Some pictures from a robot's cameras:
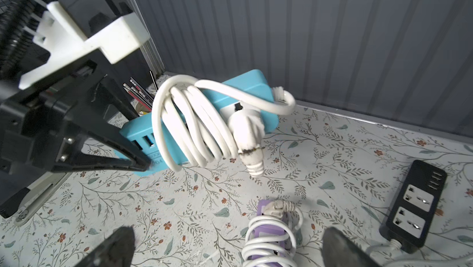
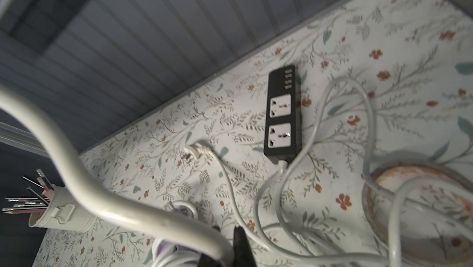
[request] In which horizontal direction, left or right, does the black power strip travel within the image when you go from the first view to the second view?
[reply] left
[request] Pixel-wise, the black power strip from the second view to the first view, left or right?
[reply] right
